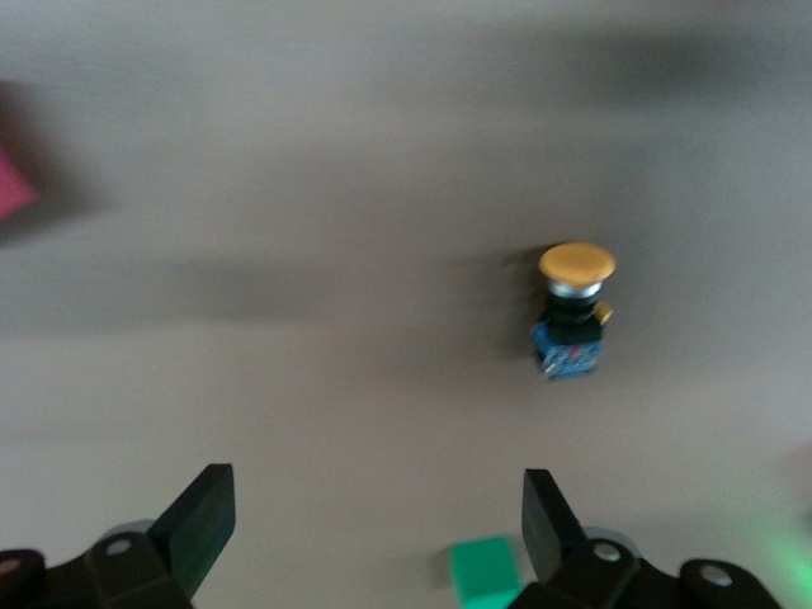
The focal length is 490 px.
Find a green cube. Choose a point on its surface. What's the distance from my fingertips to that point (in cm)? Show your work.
Where the fingertips would meet: at (379, 495), depth ~ 16.4 cm
Green cube: at (484, 565), depth ~ 40.6 cm
Forward = object depth - fingertip depth = 40.6 - 16.4 = 24.2 cm
Right of the fingertips ~ 7.2 cm
Down from the fingertips ~ 15.0 cm
Total distance = sqrt(forward**2 + right**2 + down**2) = sqrt(24.2**2 + 7.2**2 + 15.0**2) = 29.4 cm
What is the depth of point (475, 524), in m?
0.410
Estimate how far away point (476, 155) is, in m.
0.257
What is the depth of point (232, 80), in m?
0.223
